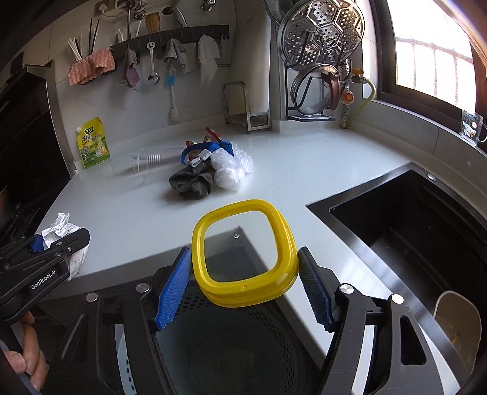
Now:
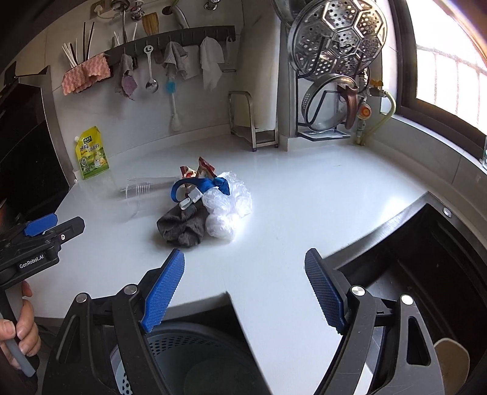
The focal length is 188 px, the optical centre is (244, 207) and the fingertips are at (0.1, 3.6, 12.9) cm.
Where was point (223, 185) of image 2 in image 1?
[228, 146]
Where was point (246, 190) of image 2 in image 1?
[247, 155]
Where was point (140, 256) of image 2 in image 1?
[152, 211]
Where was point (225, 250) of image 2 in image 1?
[233, 198]
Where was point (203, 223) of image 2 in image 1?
[212, 177]
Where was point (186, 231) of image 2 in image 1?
[198, 181]
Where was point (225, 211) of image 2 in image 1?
[232, 165]
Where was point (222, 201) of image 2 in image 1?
[229, 157]
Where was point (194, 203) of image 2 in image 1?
[204, 160]
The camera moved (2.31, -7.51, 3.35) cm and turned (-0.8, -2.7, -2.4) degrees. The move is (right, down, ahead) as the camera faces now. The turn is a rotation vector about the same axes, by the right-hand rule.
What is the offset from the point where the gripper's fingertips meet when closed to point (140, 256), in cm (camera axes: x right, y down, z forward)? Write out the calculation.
Same point in image 1: (152, 211)
Lens distortion: too large to triangulate
Estimated depth: about 23.7 cm
Right of the camera: about -15.3 cm
Down from the camera: about 7.3 cm
From the fingertips = (right, down, depth) - fingertips = (-15.3, 7.3, 23.7) - (0.1, 3.6, 12.9) = (-15.4, 3.7, 10.8) cm
Between the fingers? no
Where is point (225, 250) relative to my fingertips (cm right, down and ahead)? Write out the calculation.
Same point in image 1: (233, 198)
Lens distortion: small
Corrected for the turn = (233, 198) rotated by (0.8, 2.7, 2.4) degrees = (242, 195)
Disparity in y = 195 - 250 = -55 px
Pixels from centre = 195 - 207 = -12 px
Depth = (focal length * move down - pixels from centre * move ahead) / disparity = (188 * (-7.51) - (-12) * 3.35) / (-55) = (-1411.88 - (-40.2)) / (-55) = -1371.68 / (-55) = 24.9 cm
Right of the camera: about -2.6 cm
Down from the camera: about 5.9 cm
From the fingertips = (right, down, depth) - fingertips = (-2.6, 5.9, 24.9) - (0.1, 3.6, 12.9) = (-2.7, 2.3, 12.0) cm
Between the fingers? no
